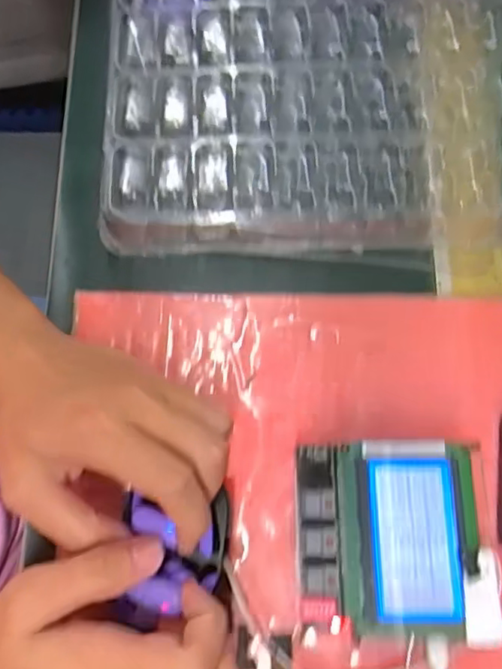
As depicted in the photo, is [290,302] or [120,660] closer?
[120,660]

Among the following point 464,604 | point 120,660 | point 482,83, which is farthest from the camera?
point 482,83

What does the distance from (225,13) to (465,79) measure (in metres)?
0.156

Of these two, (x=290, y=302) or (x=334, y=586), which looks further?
(x=290, y=302)

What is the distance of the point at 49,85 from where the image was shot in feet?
3.710

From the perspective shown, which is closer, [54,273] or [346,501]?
[346,501]

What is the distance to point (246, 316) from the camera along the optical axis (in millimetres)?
372

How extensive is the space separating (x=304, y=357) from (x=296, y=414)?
1.38 inches

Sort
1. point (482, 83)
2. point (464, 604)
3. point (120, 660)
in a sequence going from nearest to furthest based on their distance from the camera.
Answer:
point (120, 660) < point (464, 604) < point (482, 83)

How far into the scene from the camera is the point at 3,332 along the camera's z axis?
0.327 meters

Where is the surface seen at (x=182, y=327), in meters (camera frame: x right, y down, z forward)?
(-0.043, -0.004, 0.372)

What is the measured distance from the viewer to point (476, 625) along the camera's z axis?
289 mm

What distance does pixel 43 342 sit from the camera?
1.097 feet

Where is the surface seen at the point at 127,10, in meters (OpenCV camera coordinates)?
(-0.079, -0.207, 0.370)

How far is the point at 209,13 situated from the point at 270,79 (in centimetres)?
5.8

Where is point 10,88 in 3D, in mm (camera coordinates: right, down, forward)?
(-472, -483, 1130)

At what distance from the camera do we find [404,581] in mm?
299

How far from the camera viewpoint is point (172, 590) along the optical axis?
0.968ft

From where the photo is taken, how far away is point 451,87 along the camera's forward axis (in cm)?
37.2

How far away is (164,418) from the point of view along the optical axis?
295 mm

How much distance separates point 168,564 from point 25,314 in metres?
0.162

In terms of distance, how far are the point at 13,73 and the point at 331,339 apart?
39.48 inches

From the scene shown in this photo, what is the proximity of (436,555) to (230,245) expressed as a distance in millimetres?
207
